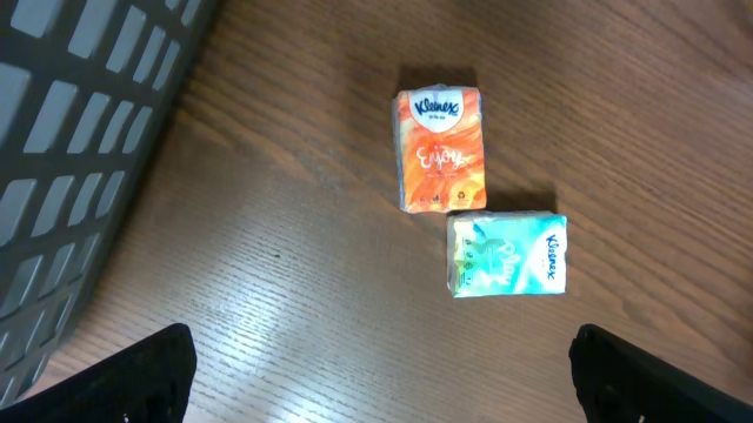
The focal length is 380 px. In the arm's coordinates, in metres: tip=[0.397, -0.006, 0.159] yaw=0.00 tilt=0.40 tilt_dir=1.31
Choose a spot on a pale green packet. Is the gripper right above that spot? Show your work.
Pale green packet: pixel (506, 246)
Going straight down, the gripper lands at: (351, 245)
Gap right in the picture ≈ 0.095 m
Gap up in the picture ≈ 0.004 m
Picture right, in the arm's axes = (cos(yaw), sin(yaw)) = (cos(0.00), sin(0.00)) = (1.000, 0.000)
Picture up, in the arm's axes = (-sin(yaw), cos(yaw)) = (0.000, 1.000)
Move = gap right × picture right + gap up × picture up = 0.095 × (1.000, 0.000) + 0.004 × (0.000, 1.000) = (0.095, 0.004) m
New position = tip + move = (0.397, -0.006) + (0.095, 0.004) = (0.492, -0.002) m
Distance to move = √(0.095² + 0.004²) = 0.095 m
Lined up (within 0.02 m)? 0.095 ≥ 0.02, so no
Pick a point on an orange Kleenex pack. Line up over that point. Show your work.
Orange Kleenex pack: pixel (438, 111)
Going straight down, the gripper lands at: (351, 245)
Gap right in the picture ≈ 0.051 m
Gap up in the picture ≈ 0.086 m
Picture right, in the arm's axes = (cos(yaw), sin(yaw)) = (cos(0.00), sin(0.00)) = (1.000, 0.000)
Picture up, in the arm's axes = (-sin(yaw), cos(yaw)) = (0.000, 1.000)
Move = gap right × picture right + gap up × picture up = 0.051 × (1.000, 0.000) + 0.086 × (0.000, 1.000) = (0.051, 0.086) m
New position = tip + move = (0.397, -0.006) + (0.051, 0.086) = (0.448, 0.080) m
Distance to move = √(0.051² + 0.086²) = 0.100 m
Already lined up (within 0.02 m)? 0.100 ≥ 0.02, so no
